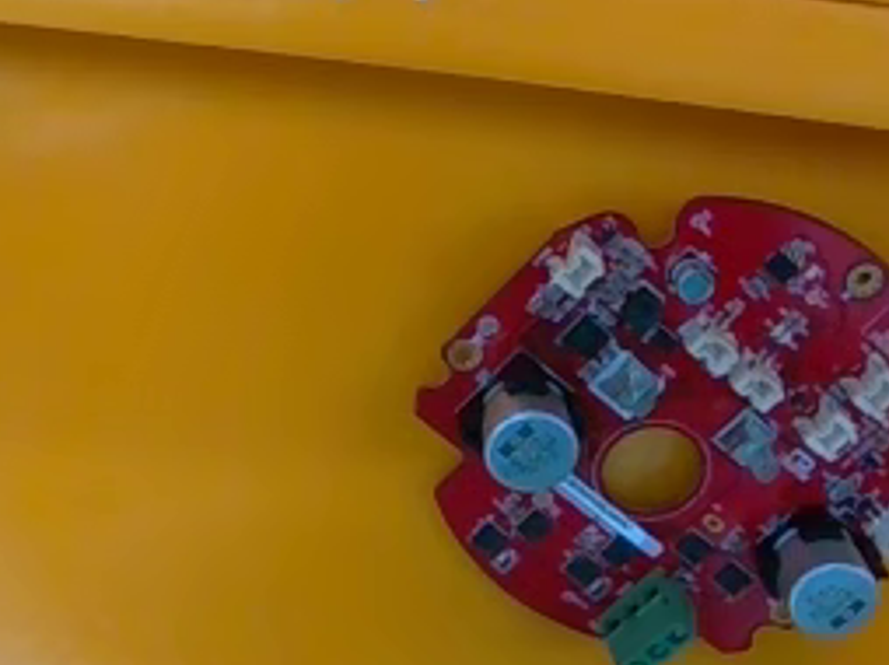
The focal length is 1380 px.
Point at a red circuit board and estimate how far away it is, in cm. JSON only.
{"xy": [810, 316], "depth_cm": 23.6}
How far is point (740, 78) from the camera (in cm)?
17.4
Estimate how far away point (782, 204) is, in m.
0.245
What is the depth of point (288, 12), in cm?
17.1
